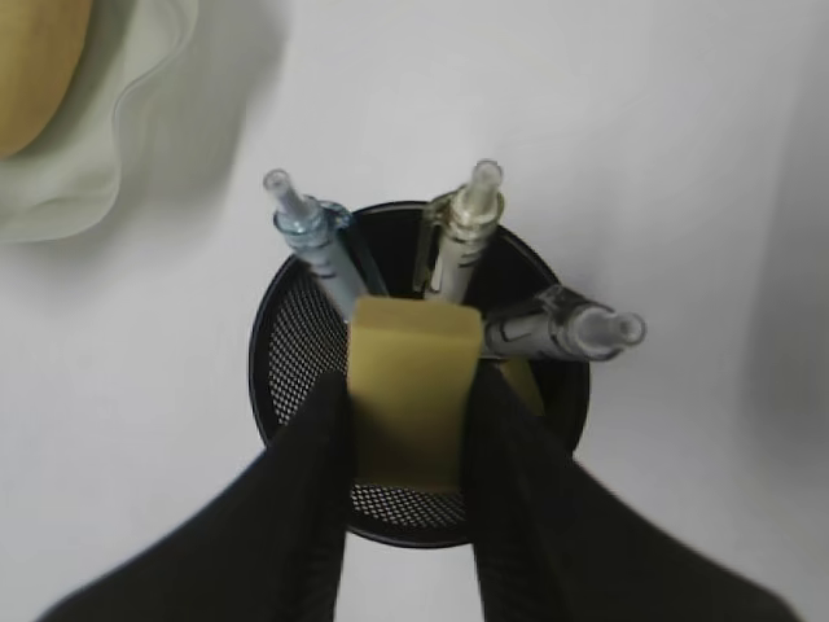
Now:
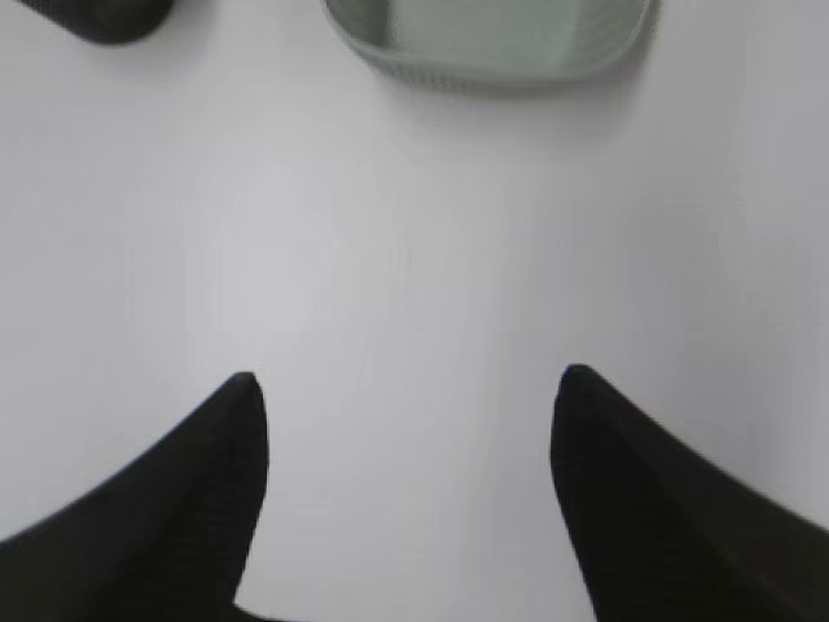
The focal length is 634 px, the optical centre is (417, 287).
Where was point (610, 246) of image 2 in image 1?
out of view
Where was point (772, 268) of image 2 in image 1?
out of view
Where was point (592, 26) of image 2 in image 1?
out of view
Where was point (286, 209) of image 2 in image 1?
out of view
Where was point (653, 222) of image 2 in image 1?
out of view
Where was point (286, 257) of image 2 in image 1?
out of view
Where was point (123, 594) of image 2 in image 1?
on the gripper
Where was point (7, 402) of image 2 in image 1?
out of view
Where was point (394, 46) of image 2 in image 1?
out of view
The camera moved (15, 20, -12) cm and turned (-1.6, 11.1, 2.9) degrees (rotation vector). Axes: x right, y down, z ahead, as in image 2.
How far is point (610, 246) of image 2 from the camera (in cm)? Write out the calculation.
Match in image 1: out of view, so can't triangulate
Depth ≈ 36.8 cm
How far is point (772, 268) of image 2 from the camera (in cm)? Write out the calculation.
Match in image 1: out of view, so can't triangulate
Depth ≈ 36.7 cm
